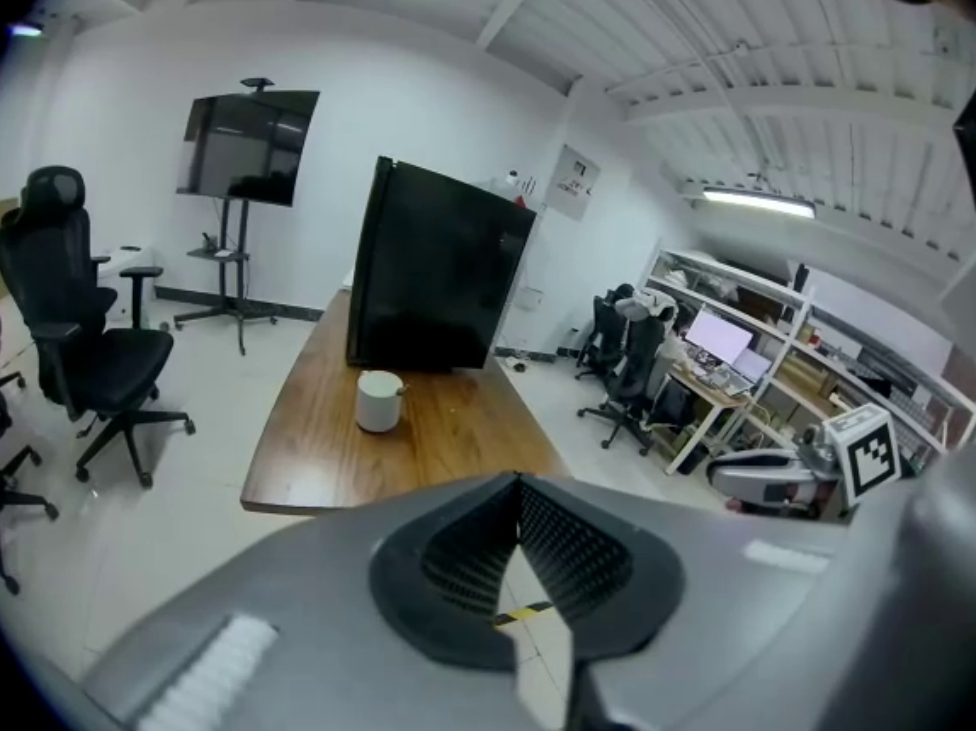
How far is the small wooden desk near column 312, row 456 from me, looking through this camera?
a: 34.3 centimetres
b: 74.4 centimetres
a: 34.3 centimetres
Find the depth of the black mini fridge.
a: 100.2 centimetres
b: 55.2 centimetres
b: 55.2 centimetres
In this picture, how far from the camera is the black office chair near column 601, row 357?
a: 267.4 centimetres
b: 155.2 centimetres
a: 267.4 centimetres
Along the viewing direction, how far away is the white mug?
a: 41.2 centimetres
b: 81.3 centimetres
a: 41.2 centimetres
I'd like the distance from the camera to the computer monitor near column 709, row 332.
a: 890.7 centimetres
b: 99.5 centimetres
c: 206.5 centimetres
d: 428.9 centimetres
c: 206.5 centimetres
